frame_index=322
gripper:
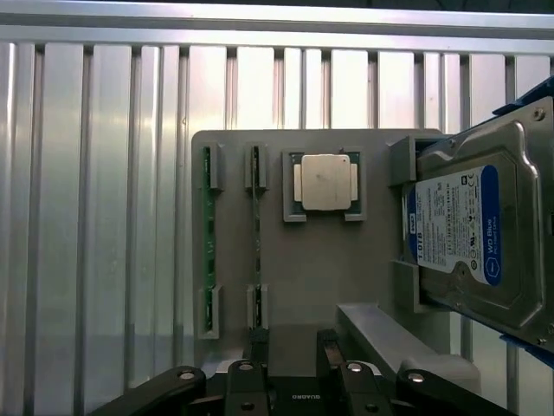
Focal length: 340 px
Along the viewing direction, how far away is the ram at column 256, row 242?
272 mm
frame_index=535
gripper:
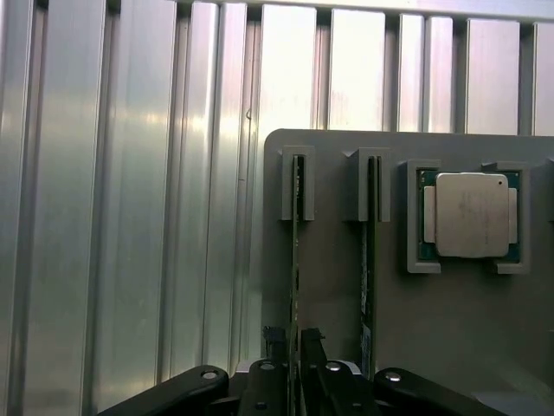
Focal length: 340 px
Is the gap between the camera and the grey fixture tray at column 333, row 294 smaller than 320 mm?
Yes
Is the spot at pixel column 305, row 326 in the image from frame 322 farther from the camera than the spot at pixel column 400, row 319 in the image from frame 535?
Yes
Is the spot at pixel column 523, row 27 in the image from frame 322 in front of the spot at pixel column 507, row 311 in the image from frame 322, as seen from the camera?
No
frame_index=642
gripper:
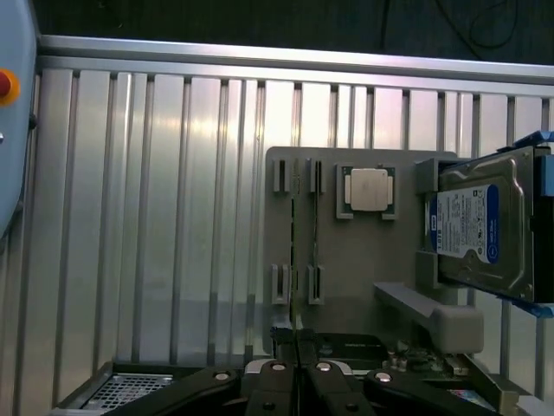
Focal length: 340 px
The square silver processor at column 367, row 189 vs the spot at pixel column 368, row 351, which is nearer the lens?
The spot at pixel column 368, row 351
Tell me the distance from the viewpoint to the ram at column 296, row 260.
356 mm
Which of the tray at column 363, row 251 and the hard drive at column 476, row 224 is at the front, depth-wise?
The hard drive
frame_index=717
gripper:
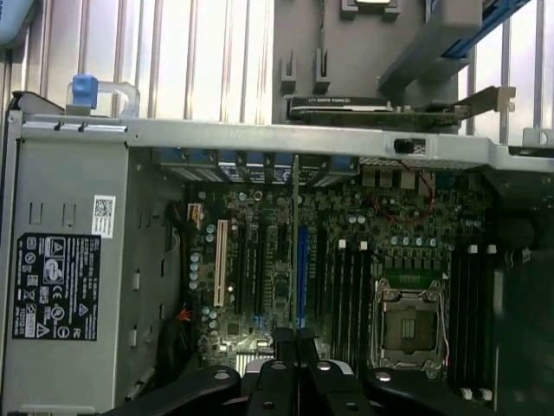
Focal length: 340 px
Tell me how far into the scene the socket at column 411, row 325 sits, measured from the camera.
353 mm
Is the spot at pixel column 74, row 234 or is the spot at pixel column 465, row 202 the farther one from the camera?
The spot at pixel column 465, row 202
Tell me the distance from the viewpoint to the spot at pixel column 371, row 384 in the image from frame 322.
91 mm
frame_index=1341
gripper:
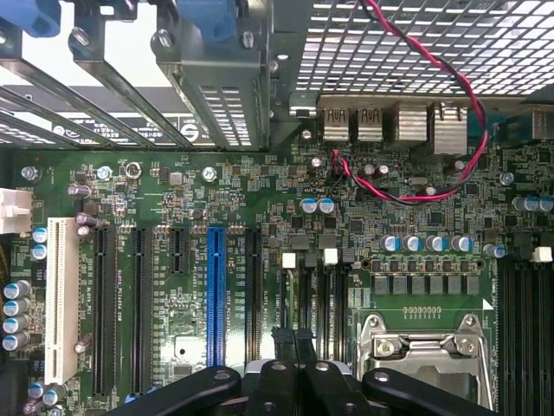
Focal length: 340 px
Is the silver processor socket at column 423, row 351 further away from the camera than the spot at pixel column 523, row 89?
Yes
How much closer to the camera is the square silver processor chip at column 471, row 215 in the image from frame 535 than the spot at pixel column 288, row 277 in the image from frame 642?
172 mm
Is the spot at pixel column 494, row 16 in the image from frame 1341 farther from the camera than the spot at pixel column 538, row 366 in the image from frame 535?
No
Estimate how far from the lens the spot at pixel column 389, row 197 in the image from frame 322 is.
277 mm
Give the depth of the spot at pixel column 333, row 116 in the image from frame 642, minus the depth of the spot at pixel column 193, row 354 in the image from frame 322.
99 mm
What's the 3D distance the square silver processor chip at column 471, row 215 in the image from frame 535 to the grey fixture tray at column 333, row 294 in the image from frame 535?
81 mm
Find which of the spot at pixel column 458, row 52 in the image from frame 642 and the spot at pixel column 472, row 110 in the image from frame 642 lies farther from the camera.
The spot at pixel column 458, row 52 in the image from frame 642
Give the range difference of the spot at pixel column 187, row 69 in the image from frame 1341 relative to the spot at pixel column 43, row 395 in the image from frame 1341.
-90 mm
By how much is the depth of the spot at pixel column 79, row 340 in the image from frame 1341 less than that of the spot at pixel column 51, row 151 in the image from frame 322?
90 mm
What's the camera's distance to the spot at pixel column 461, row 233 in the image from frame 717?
360 mm
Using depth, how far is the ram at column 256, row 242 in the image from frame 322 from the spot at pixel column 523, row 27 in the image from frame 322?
296 mm
